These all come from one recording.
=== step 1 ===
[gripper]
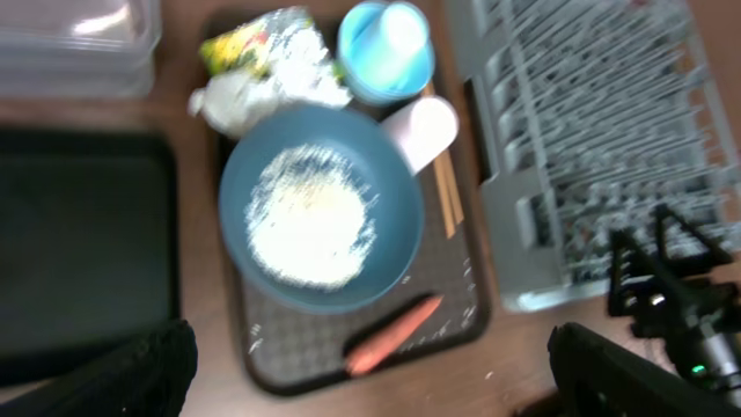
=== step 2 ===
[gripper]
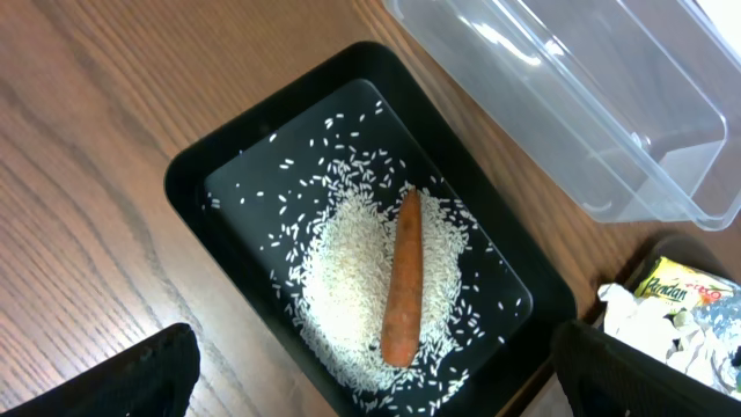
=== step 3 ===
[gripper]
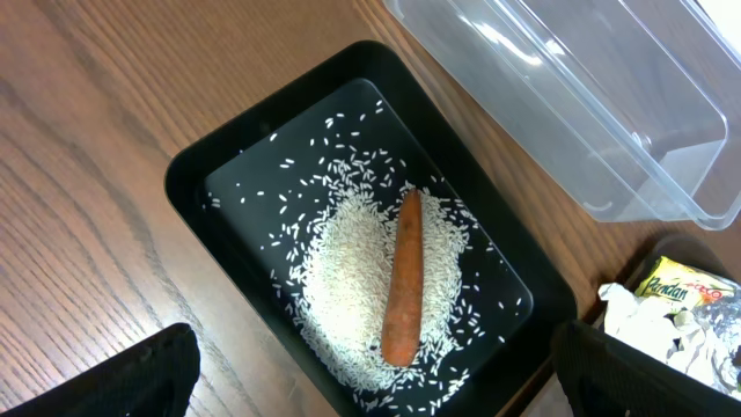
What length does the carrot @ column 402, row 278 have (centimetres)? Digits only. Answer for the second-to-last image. 13.2
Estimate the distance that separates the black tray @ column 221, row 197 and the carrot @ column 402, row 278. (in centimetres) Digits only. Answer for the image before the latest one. 14.4
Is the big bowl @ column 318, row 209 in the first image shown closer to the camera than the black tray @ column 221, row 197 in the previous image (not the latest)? no
